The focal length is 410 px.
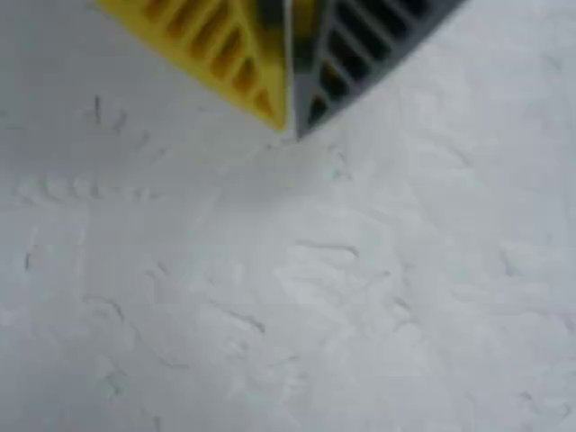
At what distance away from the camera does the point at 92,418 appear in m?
0.149

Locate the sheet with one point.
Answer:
(315, 297)
